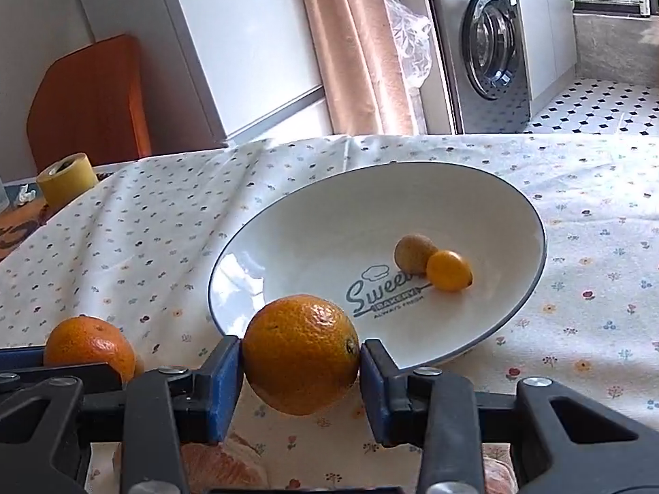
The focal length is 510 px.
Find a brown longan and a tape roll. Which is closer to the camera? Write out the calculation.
Brown longan: pixel (416, 254), depth: about 31.3 cm
Tape roll: pixel (65, 179), depth: about 61.7 cm
Compare the depths: 31.3 < 61.7
Answer: brown longan
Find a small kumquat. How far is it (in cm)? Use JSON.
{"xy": [450, 271], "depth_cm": 29.3}
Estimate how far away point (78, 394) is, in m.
0.083
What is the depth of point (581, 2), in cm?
225.9
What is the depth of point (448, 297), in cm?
29.5
